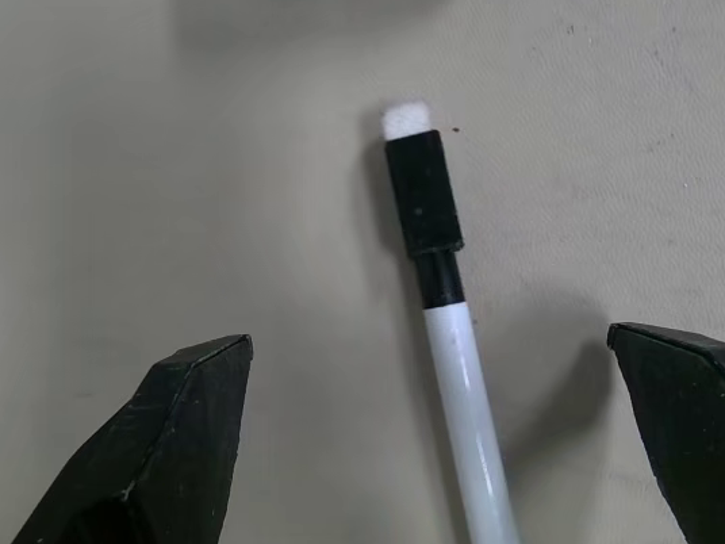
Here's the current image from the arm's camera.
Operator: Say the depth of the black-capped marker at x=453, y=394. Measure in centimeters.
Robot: Approx. 10.1 centimeters
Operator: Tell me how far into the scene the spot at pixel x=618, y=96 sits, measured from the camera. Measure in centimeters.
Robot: Approx. 11.1 centimeters
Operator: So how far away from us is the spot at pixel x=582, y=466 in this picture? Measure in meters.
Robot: Approx. 0.104 meters
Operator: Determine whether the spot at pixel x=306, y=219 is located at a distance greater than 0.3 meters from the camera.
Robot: No
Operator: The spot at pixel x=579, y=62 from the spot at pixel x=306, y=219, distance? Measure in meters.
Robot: Approx. 0.067 meters
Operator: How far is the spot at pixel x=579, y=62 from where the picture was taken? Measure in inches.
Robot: Approx. 4.4 inches
